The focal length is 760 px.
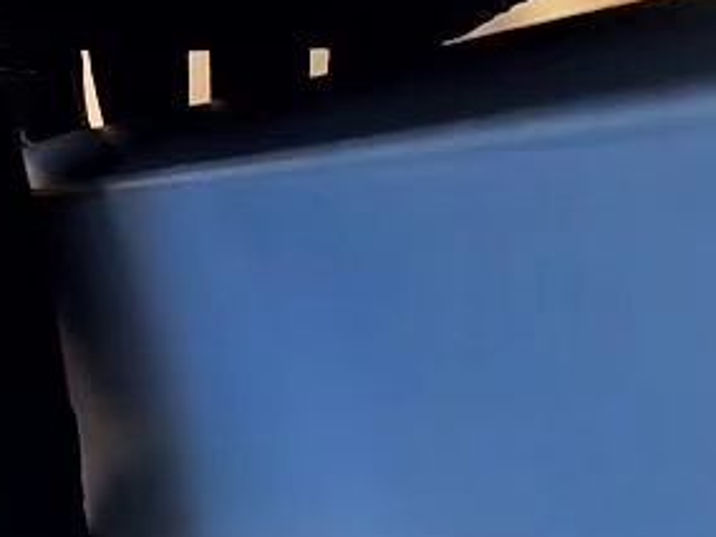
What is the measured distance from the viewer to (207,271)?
58 millimetres

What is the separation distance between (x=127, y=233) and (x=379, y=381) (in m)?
0.03

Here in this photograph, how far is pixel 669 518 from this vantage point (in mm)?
50

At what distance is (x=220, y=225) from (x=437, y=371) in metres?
0.02

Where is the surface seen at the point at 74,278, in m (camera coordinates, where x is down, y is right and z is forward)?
(0.001, -0.027, 0.069)

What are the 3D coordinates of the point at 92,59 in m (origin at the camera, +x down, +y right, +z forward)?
(-0.023, -0.029, 0.081)

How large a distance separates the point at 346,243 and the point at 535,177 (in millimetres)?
13

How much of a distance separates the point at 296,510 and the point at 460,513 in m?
0.02

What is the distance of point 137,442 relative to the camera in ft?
0.25

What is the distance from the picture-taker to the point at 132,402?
0.07 metres

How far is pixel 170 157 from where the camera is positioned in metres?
0.06

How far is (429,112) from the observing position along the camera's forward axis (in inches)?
1.88

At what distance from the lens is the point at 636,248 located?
0.04 metres

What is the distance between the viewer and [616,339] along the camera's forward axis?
1.69 inches

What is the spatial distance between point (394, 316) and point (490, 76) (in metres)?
0.02

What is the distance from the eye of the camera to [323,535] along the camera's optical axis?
0.06m

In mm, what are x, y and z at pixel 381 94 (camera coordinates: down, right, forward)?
(-12, 1, 56)
